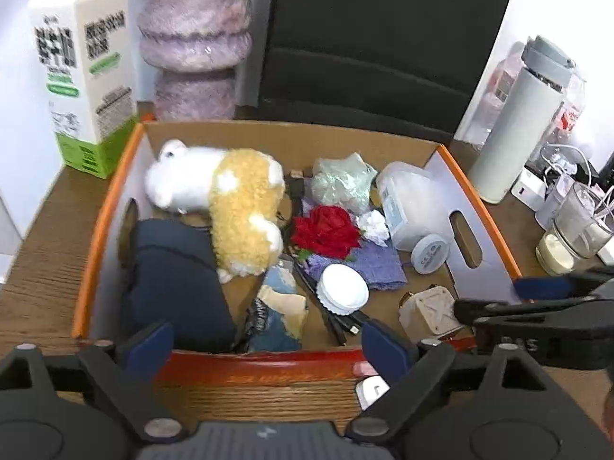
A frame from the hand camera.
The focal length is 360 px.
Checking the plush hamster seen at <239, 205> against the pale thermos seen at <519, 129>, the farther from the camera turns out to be the pale thermos.
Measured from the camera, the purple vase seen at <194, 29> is 30 cm away.
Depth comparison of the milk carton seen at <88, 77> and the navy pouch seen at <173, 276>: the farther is the milk carton.
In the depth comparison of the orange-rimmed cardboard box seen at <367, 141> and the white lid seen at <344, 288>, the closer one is the white lid.
